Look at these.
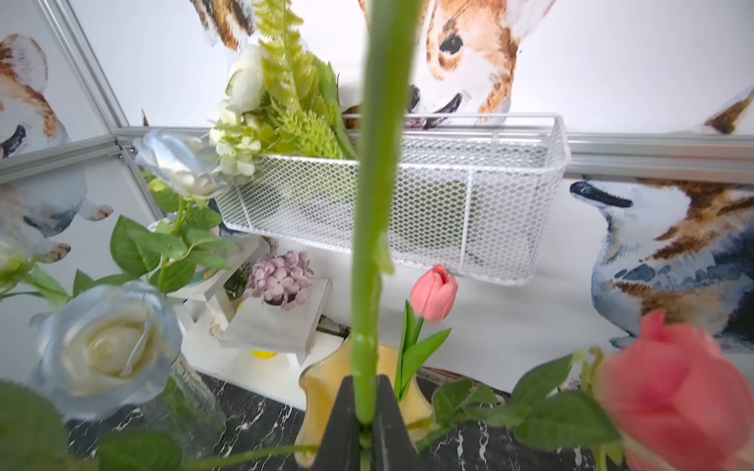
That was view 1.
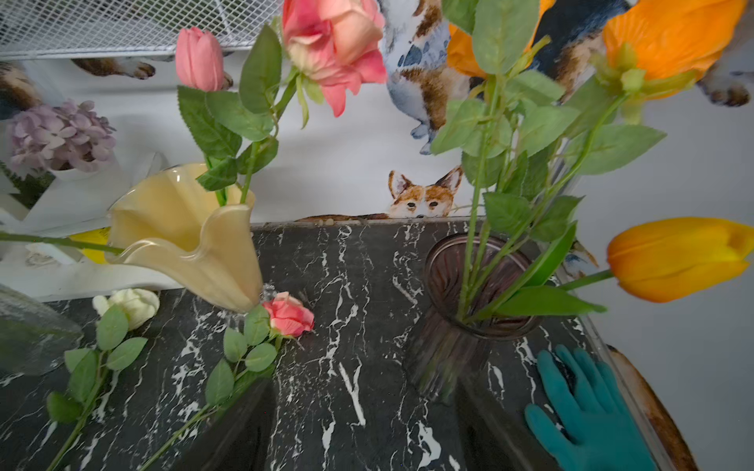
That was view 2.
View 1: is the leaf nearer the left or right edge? right
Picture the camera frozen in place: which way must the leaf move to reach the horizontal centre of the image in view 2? right
